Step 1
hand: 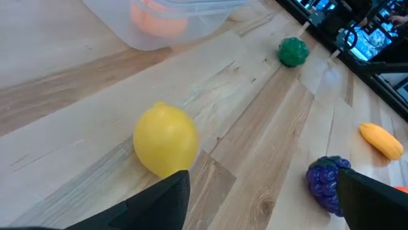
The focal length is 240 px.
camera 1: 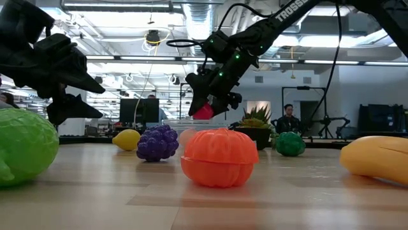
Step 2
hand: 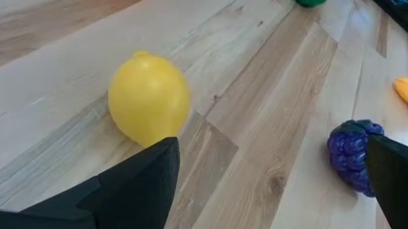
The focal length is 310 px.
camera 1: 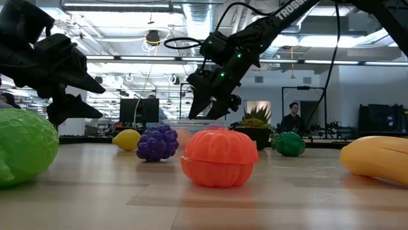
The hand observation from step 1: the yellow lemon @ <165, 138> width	46 mm
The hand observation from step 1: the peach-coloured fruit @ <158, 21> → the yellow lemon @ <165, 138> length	114 mm
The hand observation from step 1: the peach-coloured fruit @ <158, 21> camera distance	204 mm
